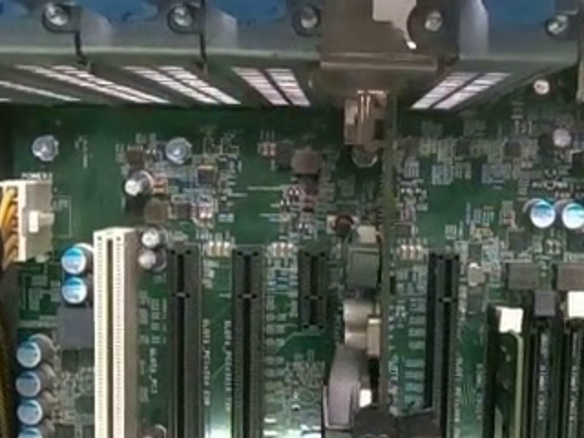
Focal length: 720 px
Query: What is the distance between the camera and the surface at (x=192, y=274)? No need to be exact.
Result: 0.23 m
Query: What is the distance between the camera and the surface at (x=201, y=146)? No need to be exact.
Result: 0.23 m
Query: What is the distance between the camera and the surface at (x=261, y=278)? No need to be exact.
Result: 0.23 m
